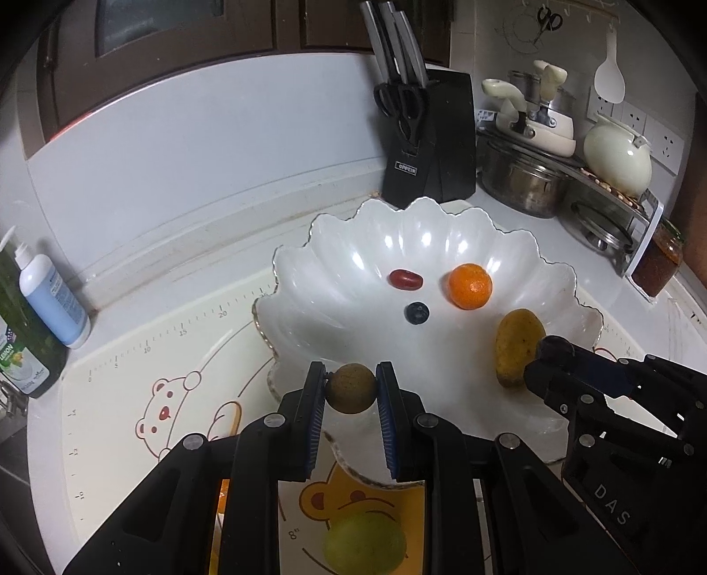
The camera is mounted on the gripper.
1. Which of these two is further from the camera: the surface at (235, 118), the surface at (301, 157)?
The surface at (301, 157) is farther.
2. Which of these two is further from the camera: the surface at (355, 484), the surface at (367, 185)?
The surface at (367, 185) is farther.
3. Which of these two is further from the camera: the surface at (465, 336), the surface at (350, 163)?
The surface at (350, 163) is farther.
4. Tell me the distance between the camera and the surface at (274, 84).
Roughly 25.5 cm from the viewpoint.
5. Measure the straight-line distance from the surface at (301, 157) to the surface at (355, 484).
Around 39.3 cm.
